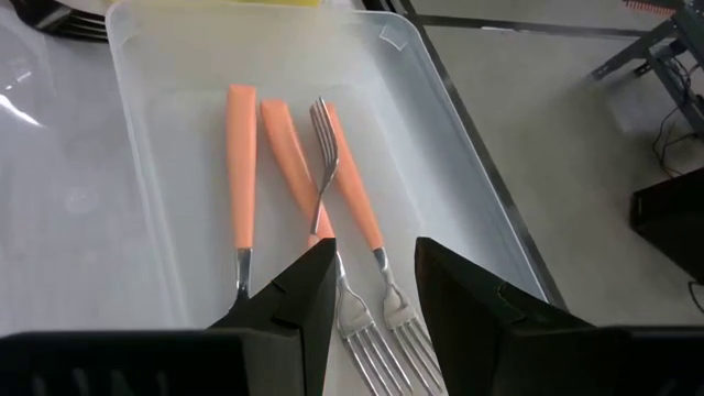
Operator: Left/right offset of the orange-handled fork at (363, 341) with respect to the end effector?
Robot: left: 0.1 inches
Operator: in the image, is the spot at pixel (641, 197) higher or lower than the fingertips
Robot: higher
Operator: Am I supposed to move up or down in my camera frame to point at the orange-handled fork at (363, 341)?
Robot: down
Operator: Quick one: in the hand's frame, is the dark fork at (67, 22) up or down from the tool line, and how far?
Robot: up: 3.1 inches
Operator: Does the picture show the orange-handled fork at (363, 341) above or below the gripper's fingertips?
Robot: below
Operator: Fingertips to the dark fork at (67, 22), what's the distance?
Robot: 9.8 inches
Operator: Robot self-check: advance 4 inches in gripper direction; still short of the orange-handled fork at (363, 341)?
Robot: no
